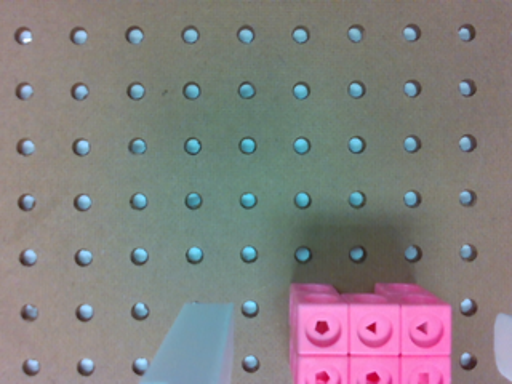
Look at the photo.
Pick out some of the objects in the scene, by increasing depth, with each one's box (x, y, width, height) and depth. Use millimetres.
1. pink plastic block: [290, 286, 59, 71], 184 mm
2. pink plastic block: [342, 294, 58, 63], 184 mm
3. pink plastic block: [397, 294, 54, 61], 184 mm
4. pink plastic block: [374, 283, 58, 13], 215 mm

